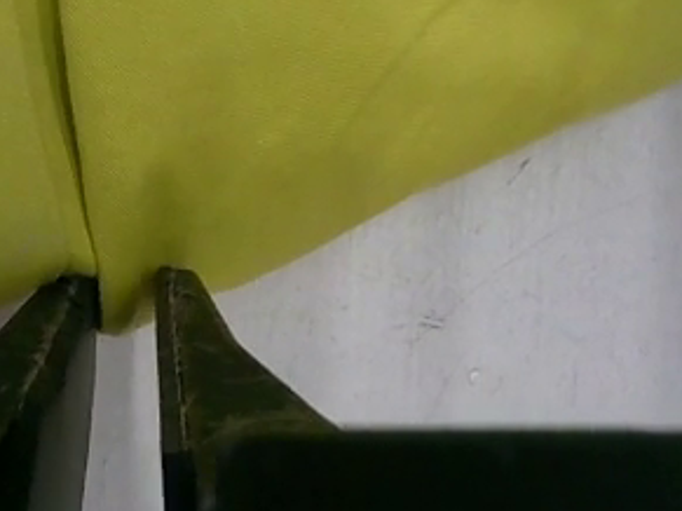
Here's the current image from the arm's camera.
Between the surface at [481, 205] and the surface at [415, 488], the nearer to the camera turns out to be the surface at [415, 488].
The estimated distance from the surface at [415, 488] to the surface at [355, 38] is 14.2cm.
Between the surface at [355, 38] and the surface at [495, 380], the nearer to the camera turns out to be the surface at [355, 38].
